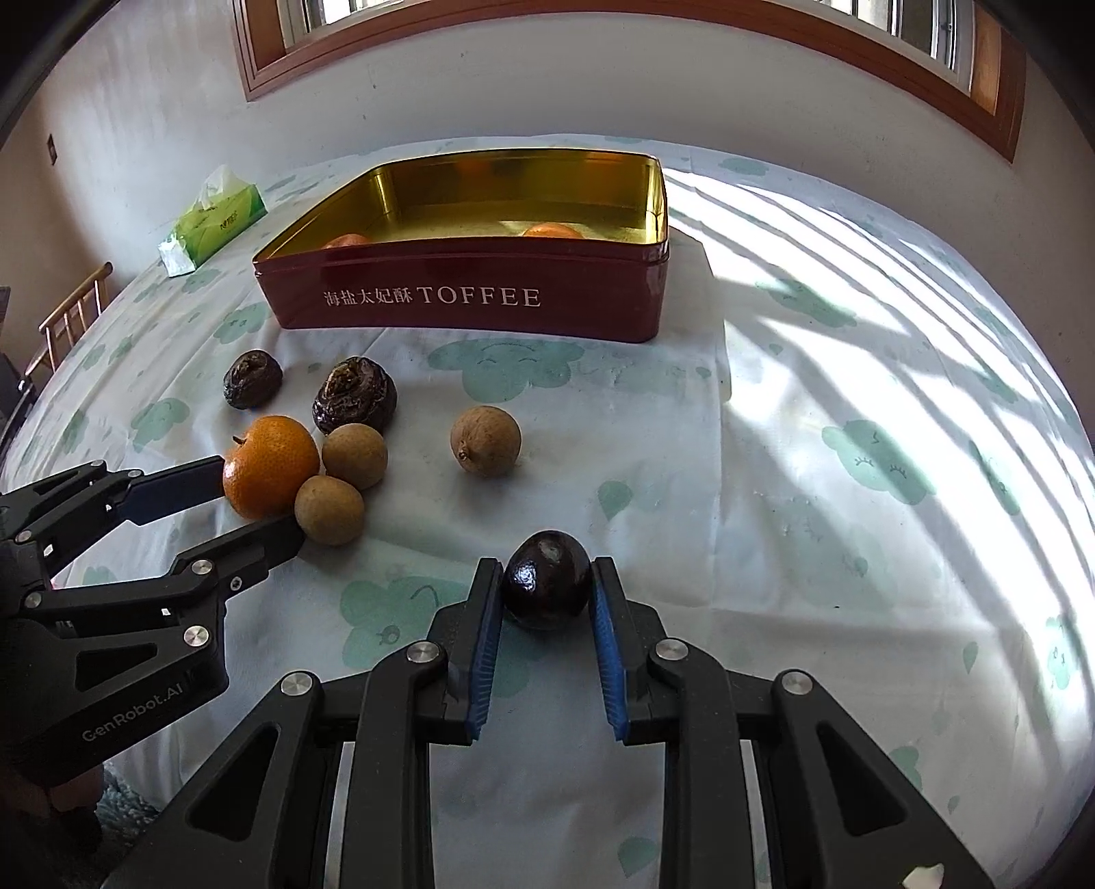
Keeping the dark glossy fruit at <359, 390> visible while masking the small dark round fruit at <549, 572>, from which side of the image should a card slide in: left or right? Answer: Right
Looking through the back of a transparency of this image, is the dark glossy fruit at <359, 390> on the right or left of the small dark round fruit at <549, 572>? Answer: Right
